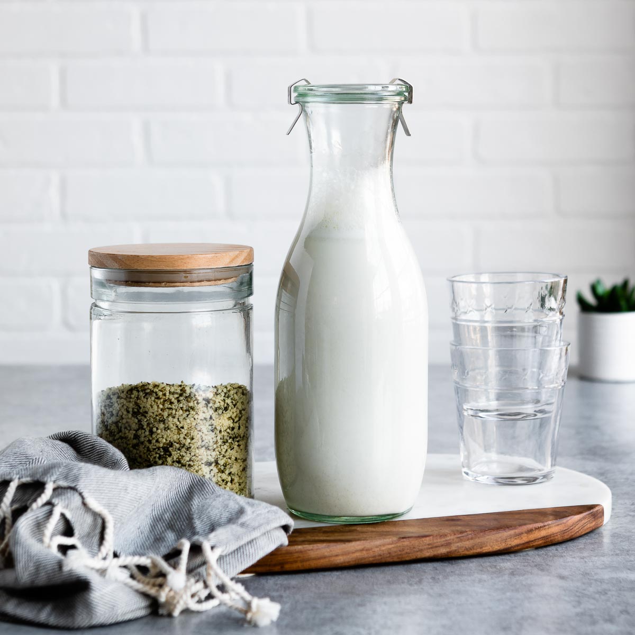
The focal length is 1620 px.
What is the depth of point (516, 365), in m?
0.984
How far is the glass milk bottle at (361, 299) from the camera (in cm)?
89.3
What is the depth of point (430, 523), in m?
0.907
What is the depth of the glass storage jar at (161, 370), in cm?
91.1
